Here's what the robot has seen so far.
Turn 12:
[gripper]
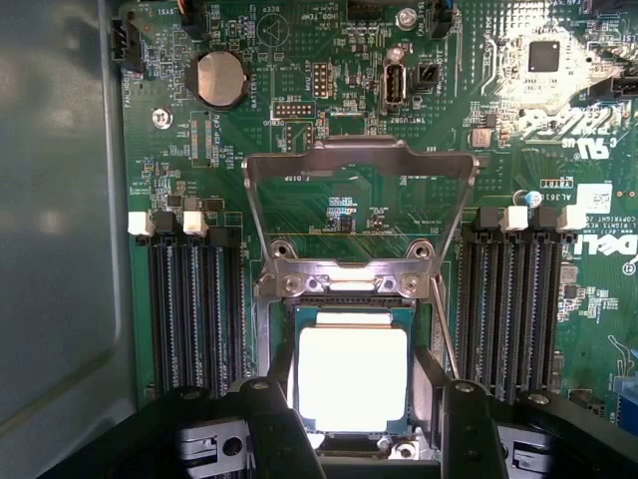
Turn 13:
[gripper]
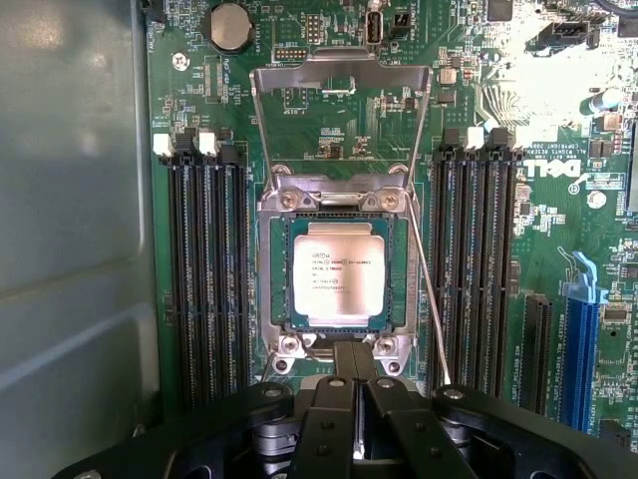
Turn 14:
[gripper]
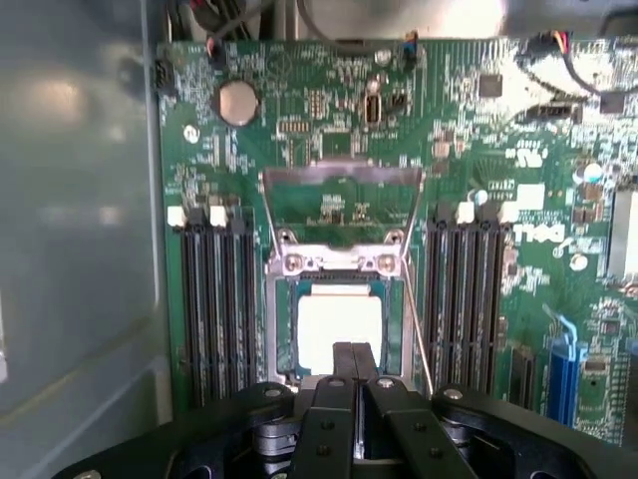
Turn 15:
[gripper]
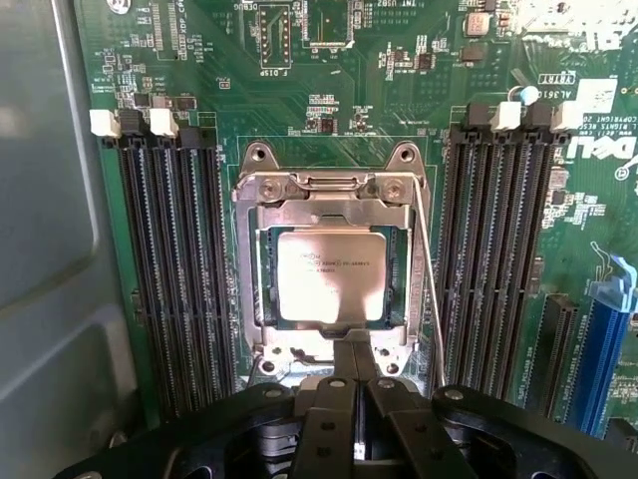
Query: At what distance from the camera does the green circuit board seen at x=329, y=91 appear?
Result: About 141 millimetres from the camera.
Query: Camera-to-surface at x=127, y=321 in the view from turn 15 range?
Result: The depth is 174 millimetres.
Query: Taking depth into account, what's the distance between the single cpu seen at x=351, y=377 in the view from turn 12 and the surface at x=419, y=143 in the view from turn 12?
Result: About 92 millimetres.
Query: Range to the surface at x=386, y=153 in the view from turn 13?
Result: Somewhere near 183 millimetres.
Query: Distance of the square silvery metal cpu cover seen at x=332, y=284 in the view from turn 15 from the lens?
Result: 156 millimetres or so.
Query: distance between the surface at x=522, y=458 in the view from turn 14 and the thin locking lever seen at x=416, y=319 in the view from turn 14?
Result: The distance is about 114 millimetres.
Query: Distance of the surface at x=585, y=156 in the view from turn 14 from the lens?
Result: Depth: 189 millimetres.
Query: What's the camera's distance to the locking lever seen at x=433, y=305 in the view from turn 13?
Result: Around 187 millimetres.
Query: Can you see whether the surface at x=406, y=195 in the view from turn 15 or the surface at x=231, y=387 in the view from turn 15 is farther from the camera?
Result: The farther one is the surface at x=231, y=387 in the view from turn 15.
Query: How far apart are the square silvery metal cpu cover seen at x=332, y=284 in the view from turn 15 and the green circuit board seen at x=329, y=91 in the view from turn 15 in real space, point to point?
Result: roughly 73 millimetres
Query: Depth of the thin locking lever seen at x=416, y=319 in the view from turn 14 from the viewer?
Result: About 200 millimetres.
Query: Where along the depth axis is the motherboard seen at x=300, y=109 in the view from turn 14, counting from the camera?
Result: 191 millimetres from the camera.
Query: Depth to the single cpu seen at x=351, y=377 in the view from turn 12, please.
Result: It's about 143 millimetres away.
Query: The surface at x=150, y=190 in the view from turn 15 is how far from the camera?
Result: Roughly 150 millimetres from the viewpoint.
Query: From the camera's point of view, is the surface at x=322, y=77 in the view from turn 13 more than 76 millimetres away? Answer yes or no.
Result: yes
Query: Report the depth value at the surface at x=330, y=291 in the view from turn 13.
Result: Approximately 183 millimetres.
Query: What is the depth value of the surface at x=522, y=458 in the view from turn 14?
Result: The surface at x=522, y=458 in the view from turn 14 sits about 86 millimetres away.
